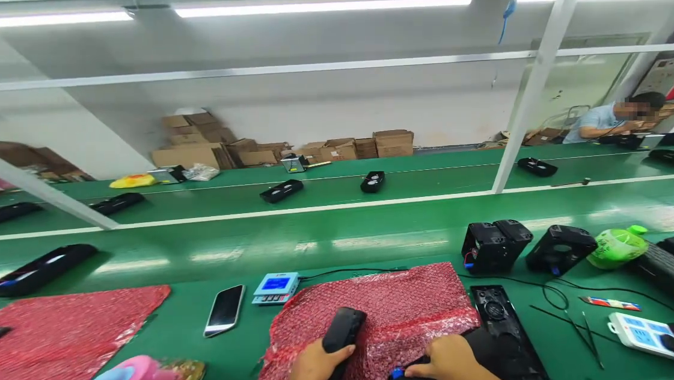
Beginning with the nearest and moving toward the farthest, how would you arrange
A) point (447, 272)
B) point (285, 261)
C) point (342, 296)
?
point (447, 272)
point (342, 296)
point (285, 261)

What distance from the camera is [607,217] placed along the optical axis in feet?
1.95

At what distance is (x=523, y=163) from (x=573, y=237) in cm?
100.4

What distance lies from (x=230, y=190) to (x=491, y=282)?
1665 mm

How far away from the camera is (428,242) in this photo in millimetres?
701

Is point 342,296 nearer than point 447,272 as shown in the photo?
No

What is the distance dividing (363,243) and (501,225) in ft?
1.75

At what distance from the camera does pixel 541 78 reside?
1.385ft

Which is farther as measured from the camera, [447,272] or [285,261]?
[285,261]

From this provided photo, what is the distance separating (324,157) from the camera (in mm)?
3674

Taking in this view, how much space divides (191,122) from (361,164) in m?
4.07

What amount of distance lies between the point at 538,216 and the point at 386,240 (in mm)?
1062

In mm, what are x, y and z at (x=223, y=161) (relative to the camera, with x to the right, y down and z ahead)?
(-1908, -703, 4330)

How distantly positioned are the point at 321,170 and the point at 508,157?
1.36m

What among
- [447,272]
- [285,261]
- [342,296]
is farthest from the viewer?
[285,261]

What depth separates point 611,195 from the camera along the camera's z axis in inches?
25.82

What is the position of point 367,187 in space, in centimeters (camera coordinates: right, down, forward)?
(17.7, -2.0, 113.5)

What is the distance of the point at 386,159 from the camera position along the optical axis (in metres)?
1.73

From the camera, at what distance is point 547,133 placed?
267.9 centimetres

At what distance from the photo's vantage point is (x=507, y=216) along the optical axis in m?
0.94

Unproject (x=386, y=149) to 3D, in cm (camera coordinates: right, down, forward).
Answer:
(82.2, -91.0, 313.8)

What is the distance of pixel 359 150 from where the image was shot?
11.844 feet

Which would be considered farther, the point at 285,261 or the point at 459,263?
the point at 285,261
